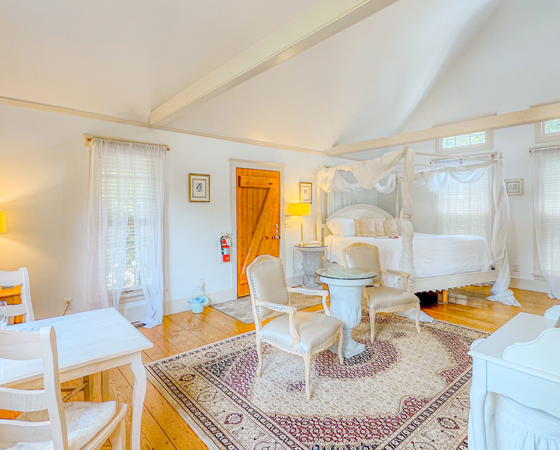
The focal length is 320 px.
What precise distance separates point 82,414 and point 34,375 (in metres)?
0.30

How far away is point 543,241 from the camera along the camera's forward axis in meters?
4.92

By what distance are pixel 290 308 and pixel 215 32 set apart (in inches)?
105

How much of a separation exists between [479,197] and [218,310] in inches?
192

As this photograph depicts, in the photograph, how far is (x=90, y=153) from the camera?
12.0 feet

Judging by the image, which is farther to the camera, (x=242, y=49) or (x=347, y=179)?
(x=347, y=179)

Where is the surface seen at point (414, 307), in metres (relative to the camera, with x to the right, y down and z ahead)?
(1.55, 0.94, 3.66)

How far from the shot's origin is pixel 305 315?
2.76m

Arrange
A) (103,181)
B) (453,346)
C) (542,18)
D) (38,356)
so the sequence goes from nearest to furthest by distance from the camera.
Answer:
(38,356) < (453,346) < (103,181) < (542,18)

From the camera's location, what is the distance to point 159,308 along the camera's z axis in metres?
4.02

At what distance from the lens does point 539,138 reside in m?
4.97

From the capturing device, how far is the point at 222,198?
478 centimetres

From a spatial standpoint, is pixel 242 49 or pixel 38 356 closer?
pixel 38 356

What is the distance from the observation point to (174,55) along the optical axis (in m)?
3.23

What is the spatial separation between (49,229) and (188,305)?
6.19 feet

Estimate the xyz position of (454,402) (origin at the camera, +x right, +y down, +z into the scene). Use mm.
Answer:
(1240, 1246, 2252)

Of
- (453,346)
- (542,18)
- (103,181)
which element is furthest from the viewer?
(542,18)

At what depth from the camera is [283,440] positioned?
1942 millimetres

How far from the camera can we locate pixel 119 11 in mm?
2688

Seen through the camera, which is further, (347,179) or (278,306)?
(347,179)

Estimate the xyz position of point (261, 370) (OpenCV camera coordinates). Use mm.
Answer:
(-147, 1192, 2683)

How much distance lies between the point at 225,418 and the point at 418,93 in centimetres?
614

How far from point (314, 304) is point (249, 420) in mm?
2587
